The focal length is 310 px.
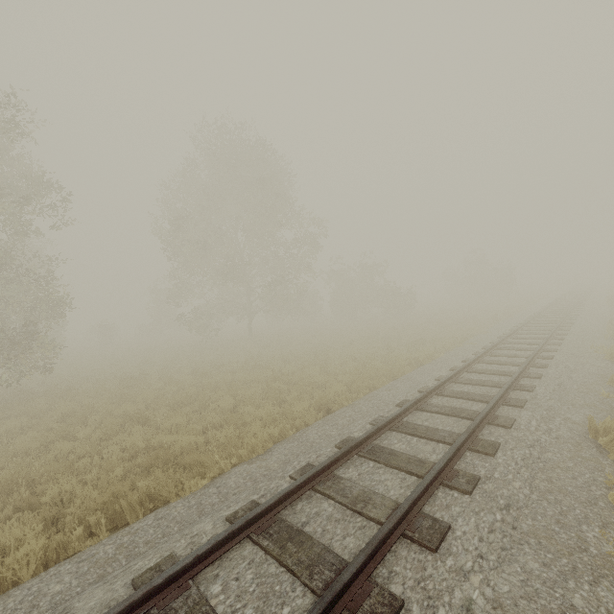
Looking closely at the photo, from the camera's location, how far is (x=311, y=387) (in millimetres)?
10867

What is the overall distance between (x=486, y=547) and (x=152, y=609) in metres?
3.72

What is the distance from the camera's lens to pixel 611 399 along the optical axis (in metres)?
7.44

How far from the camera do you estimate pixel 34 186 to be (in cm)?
1295

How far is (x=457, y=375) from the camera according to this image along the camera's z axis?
956 centimetres

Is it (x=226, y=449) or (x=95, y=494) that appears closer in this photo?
(x=95, y=494)

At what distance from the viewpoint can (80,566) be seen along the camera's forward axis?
4.06 meters

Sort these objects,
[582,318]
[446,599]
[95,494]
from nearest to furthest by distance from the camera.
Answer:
[446,599]
[95,494]
[582,318]

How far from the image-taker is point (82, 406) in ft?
41.2

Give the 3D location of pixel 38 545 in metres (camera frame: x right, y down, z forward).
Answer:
(-3.80, 3.38, 4.35)

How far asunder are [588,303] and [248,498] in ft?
100

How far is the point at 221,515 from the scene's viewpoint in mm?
4508

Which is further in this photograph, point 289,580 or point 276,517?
point 276,517

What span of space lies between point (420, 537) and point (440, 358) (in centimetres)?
1014

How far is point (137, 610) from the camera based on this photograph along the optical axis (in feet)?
10.2

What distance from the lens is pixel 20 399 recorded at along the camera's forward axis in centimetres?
1419

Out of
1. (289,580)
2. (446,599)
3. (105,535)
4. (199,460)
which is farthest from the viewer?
(199,460)

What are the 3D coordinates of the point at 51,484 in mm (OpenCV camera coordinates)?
(-4935, 3435, 5926)

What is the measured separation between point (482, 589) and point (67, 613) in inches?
172

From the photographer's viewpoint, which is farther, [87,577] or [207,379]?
[207,379]

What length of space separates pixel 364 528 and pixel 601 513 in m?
3.12

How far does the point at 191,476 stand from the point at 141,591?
3388 millimetres

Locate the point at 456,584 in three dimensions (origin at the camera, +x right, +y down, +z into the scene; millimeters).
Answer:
(1529, 2847, 3146)
